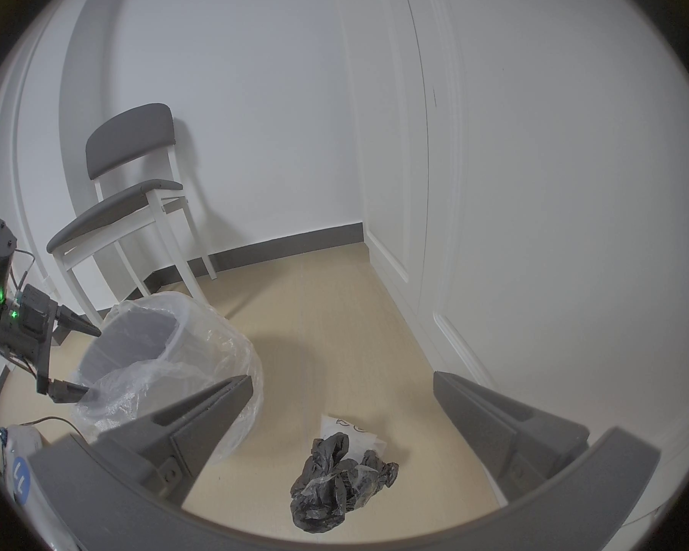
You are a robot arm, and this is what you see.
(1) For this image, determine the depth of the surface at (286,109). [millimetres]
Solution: roughly 590 millimetres
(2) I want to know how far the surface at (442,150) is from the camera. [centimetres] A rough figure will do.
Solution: roughly 19 centimetres
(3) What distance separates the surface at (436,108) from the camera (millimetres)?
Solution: roughly 171 millimetres
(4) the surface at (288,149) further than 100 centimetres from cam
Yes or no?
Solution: no
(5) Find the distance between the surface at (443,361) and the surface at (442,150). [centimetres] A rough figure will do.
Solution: roughly 31 centimetres
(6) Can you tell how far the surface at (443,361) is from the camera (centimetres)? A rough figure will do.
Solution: roughly 29 centimetres
